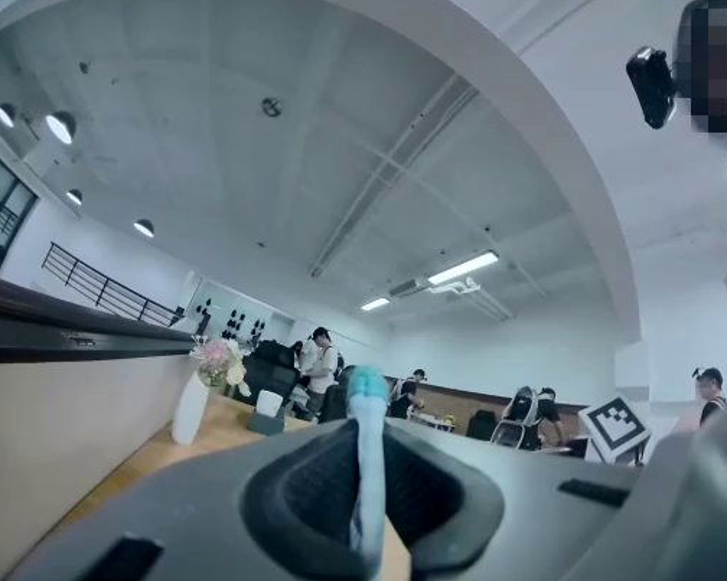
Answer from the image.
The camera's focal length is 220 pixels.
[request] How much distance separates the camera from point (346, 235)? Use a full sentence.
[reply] From the viewpoint of this photo, point (346, 235) is 378.9 centimeters away.
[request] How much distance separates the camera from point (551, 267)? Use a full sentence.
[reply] From the viewpoint of this photo, point (551, 267) is 260.5 centimeters away.
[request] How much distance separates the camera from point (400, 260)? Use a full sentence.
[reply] From the viewpoint of this photo, point (400, 260) is 411.6 centimeters away.
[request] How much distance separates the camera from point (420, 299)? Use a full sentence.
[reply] From the viewpoint of this photo, point (420, 299) is 460.0 centimeters away.
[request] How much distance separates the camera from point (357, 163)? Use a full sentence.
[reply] From the viewpoint of this photo, point (357, 163) is 263.7 centimeters away.
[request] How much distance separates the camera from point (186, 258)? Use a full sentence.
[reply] From the viewpoint of this photo, point (186, 258) is 437.9 centimeters away.
